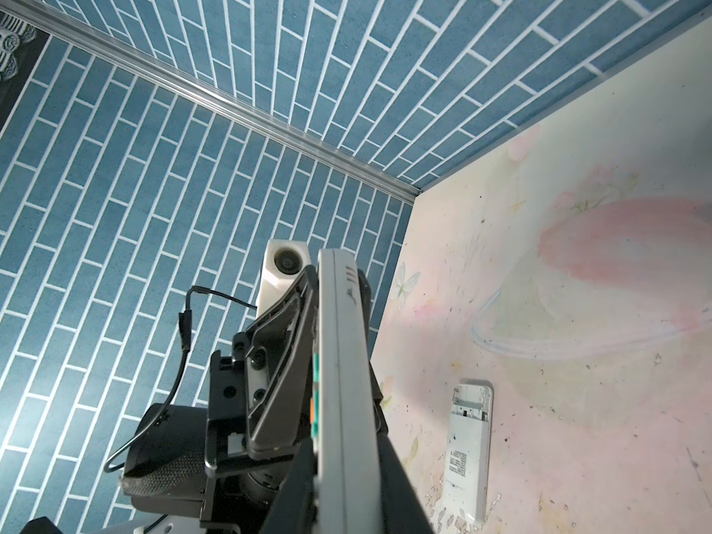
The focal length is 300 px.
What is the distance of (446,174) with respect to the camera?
2.200 feet

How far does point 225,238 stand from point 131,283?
204 mm

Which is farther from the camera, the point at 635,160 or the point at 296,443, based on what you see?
the point at 635,160

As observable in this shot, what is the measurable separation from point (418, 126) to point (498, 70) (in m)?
0.17

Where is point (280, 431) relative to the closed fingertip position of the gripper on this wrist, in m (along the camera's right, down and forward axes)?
(-0.031, 0.020, 0.048)

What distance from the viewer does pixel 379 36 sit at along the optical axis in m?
0.43

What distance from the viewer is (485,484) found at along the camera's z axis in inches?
12.39

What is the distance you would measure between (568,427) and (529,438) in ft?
0.13

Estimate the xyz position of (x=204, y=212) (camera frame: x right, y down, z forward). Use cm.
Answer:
(-33.5, -11.1, 65.3)

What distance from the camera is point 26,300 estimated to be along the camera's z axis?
54.0 cm

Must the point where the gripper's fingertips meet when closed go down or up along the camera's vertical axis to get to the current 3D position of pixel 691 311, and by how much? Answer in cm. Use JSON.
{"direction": "up", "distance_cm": 2.5}

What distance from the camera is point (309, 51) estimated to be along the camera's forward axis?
0.49 m

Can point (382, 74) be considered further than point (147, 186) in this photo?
No

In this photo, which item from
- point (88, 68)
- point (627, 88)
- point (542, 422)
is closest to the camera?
point (542, 422)

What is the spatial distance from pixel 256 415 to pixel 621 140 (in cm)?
40.2

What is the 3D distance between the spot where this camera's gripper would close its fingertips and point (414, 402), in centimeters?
42.7

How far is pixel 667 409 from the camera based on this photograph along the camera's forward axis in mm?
214

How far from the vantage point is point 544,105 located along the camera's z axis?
464 mm

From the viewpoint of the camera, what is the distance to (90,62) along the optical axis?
0.61m

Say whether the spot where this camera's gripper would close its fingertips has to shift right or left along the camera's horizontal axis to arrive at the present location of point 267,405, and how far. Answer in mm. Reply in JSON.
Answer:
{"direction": "left", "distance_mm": 36}

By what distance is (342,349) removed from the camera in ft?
0.31

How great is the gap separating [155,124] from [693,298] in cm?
84.3

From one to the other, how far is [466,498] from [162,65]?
0.87 meters

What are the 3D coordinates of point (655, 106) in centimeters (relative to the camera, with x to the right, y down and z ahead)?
(27.6, -13.9, 30.0)

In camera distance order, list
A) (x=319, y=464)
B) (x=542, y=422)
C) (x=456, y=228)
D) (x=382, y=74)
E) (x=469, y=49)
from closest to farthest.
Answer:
(x=319, y=464), (x=542, y=422), (x=469, y=49), (x=382, y=74), (x=456, y=228)

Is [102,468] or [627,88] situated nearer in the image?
[627,88]

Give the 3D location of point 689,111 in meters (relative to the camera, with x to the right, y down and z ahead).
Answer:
(0.277, -0.122, 0.271)
